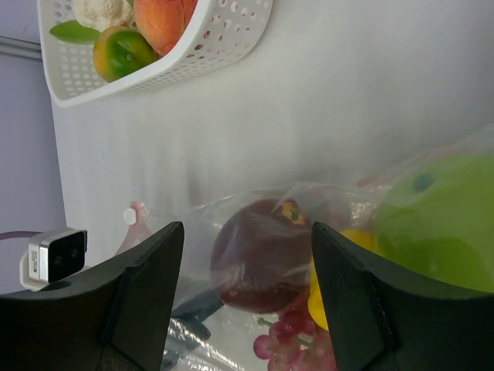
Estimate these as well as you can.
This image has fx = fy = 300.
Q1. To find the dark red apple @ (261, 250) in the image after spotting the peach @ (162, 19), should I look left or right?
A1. Right

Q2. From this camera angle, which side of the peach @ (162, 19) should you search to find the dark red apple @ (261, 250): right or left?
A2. Right

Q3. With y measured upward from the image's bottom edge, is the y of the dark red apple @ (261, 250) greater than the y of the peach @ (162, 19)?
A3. No

